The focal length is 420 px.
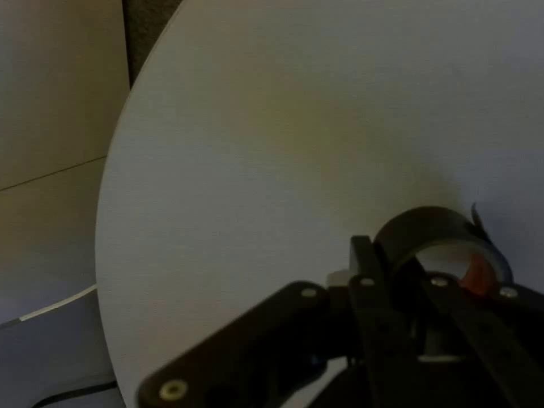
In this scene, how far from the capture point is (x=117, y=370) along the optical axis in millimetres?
680

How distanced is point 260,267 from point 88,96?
5.090 feet

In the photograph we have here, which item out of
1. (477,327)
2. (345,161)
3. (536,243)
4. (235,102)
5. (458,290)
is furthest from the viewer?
(235,102)

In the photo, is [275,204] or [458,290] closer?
[458,290]

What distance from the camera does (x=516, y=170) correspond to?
0.145m

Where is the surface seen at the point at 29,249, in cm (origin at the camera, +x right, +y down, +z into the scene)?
(-91.4, 17.2, 165.5)

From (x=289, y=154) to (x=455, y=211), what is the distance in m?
0.094

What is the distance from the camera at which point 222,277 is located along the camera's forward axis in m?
0.325

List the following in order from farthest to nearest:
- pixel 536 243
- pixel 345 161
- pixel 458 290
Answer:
pixel 345 161, pixel 536 243, pixel 458 290

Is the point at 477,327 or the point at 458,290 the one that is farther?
the point at 458,290

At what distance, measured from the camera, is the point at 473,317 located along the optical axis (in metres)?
0.098

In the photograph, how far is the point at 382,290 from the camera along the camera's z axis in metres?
0.121

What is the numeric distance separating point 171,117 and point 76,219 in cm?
163.8

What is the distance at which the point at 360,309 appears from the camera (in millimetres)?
105

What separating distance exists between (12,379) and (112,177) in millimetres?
667

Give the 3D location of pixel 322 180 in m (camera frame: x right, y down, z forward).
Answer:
(0.026, -0.012, 0.213)

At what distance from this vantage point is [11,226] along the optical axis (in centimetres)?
157.3

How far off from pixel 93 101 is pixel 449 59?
169.2cm

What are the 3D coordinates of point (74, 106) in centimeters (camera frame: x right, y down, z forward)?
(-71.7, -35.5, 158.2)

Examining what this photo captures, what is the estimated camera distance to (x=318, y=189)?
0.714 ft

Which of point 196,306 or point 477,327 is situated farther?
point 196,306

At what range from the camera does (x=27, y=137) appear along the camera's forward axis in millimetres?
1495

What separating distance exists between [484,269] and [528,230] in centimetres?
2.4
